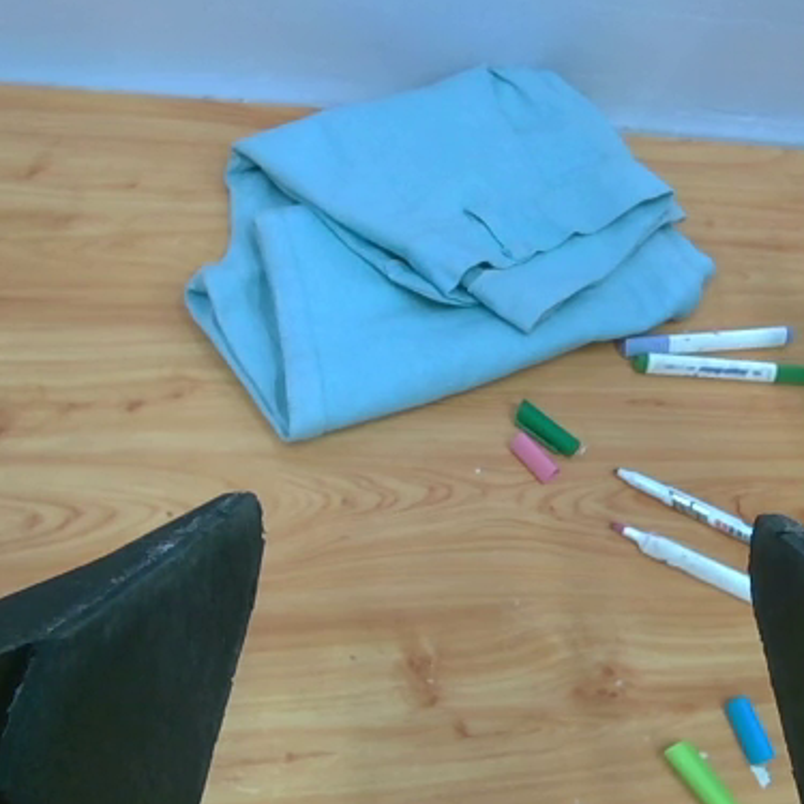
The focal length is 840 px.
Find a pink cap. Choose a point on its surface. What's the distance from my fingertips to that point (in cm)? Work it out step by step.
Where the fingertips would meet: at (502, 524), depth ≈ 14.9 cm
Pink cap: at (528, 453), depth ≈ 46.8 cm
Ahead = object depth − fingertip depth = 46.8 − 14.9 = 31.9 cm
Right of the fingertips ≈ 1.3 cm
Down from the fingertips ≈ 0.0 cm
Total distance = √(ahead² + right² + down²) = √(31.9² + 1.3² + 0.0²) = 31.9 cm
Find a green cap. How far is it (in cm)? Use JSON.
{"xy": [687, 760], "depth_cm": 38.4}
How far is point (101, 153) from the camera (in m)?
0.548
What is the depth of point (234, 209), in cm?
53.0
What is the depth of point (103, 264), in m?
0.496
